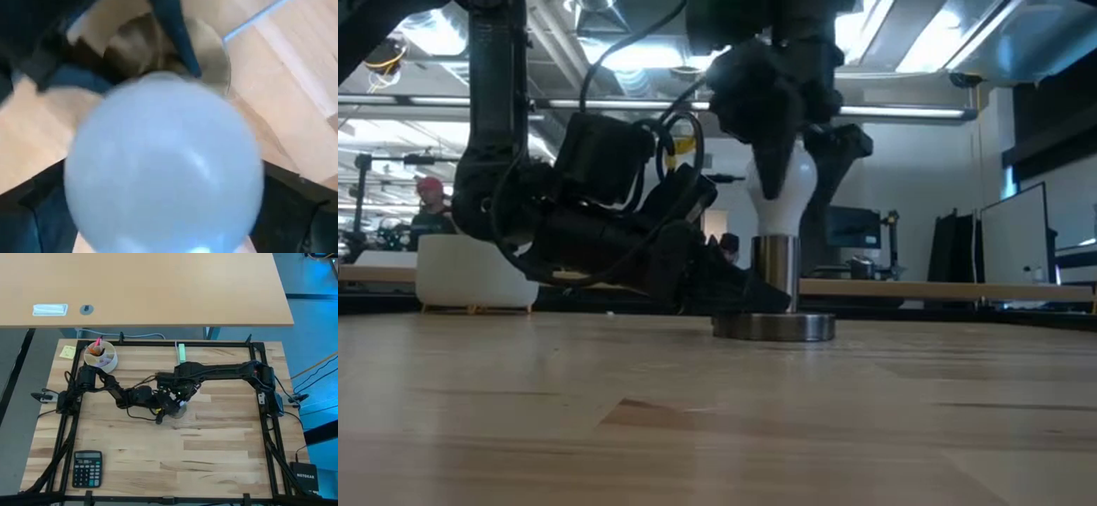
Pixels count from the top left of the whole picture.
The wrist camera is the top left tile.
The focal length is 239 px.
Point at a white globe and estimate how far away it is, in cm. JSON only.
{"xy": [165, 169], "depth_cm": 6.3}
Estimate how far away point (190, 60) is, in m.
0.16
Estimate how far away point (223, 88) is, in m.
0.19
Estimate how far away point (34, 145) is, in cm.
24.0
